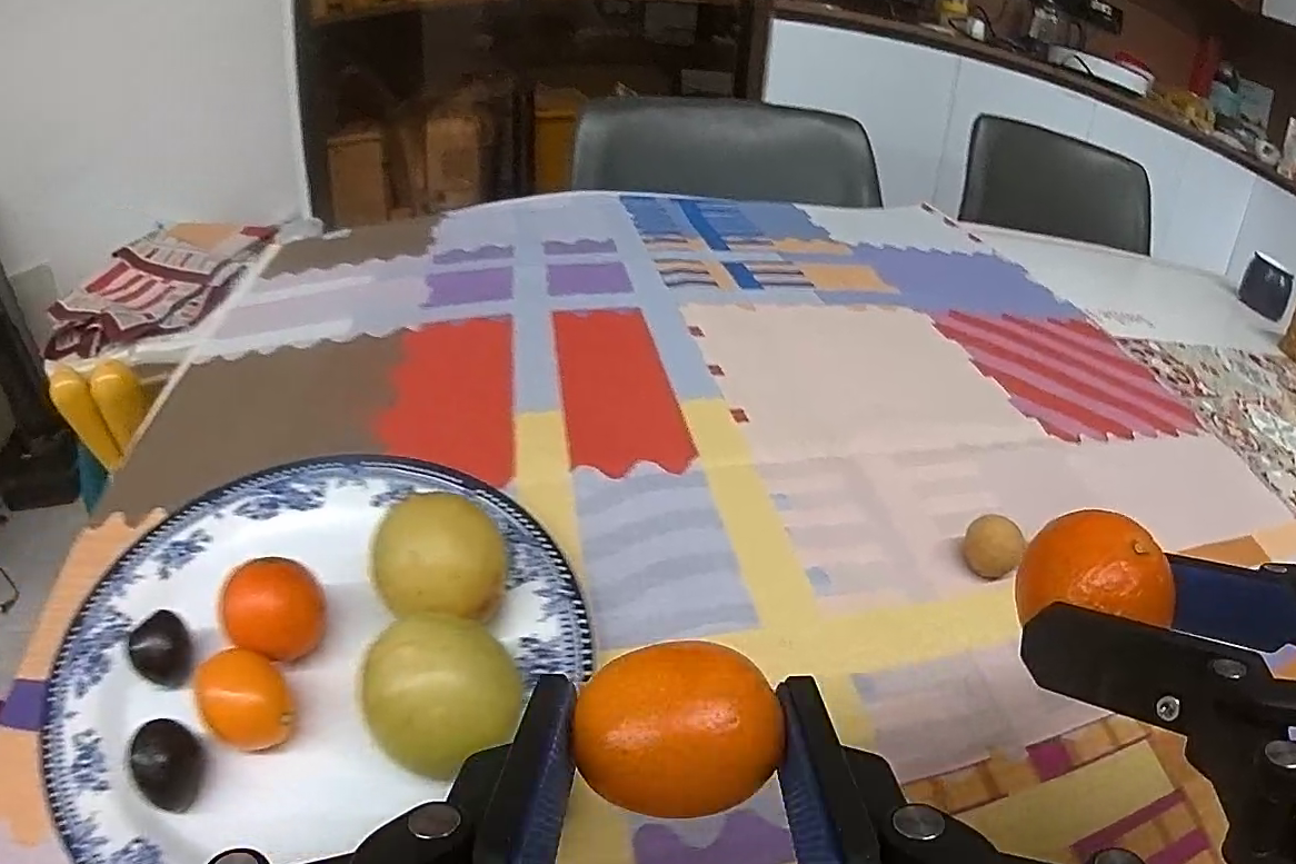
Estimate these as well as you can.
<question>Reading this photo left to right like a line of text, which comes first, the small orange fruit located at column 271, row 601 or the round orange located at column 679, row 726?</question>
<answer>the small orange fruit</answer>
<question>Which side should I shove the small orange fruit located at column 271, row 601 from, left or right, so it slides out of the frame across the closer side edge?</question>
<answer>right</answer>
<question>Trimming one side off the image so that the part of the blue-and-white plate located at column 302, row 802 is cut out, which side goes, the left or right?</question>
<answer>left</answer>
